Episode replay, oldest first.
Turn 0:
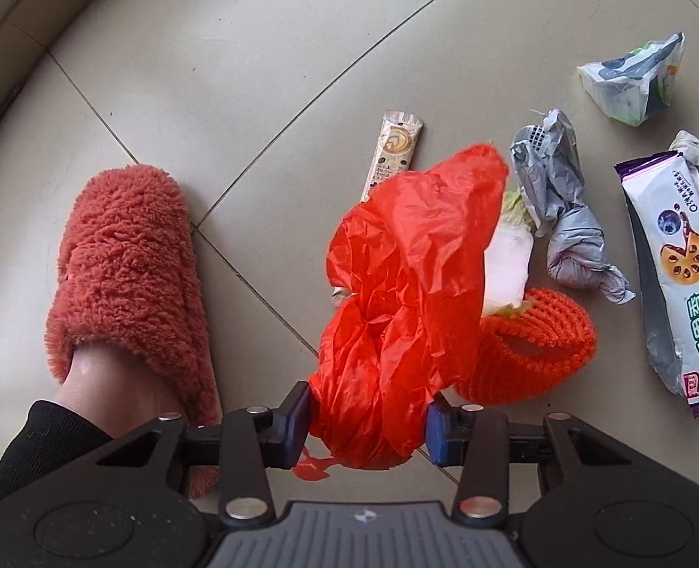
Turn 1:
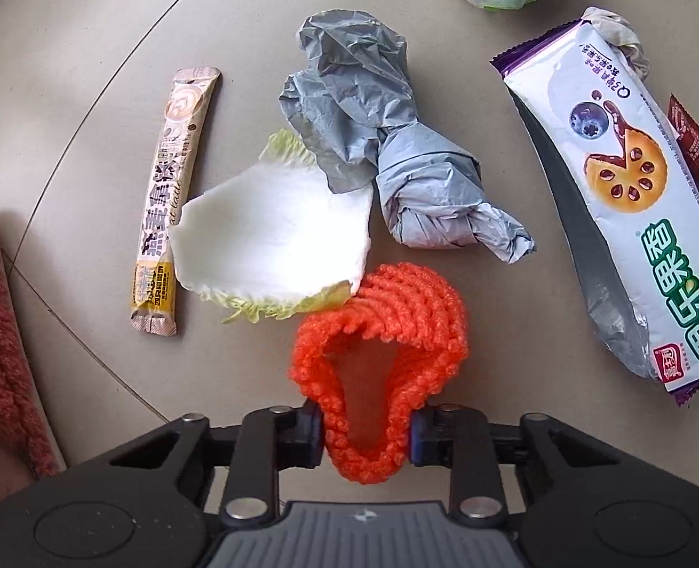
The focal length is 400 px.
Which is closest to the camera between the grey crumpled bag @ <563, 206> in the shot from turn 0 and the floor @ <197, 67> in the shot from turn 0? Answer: grey crumpled bag
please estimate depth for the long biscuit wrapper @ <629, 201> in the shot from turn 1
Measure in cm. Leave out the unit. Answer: 13.1
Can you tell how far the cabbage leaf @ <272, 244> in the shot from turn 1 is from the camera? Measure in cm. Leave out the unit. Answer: 16.4
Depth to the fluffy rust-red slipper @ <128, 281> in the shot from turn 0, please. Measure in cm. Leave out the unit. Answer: 21.7
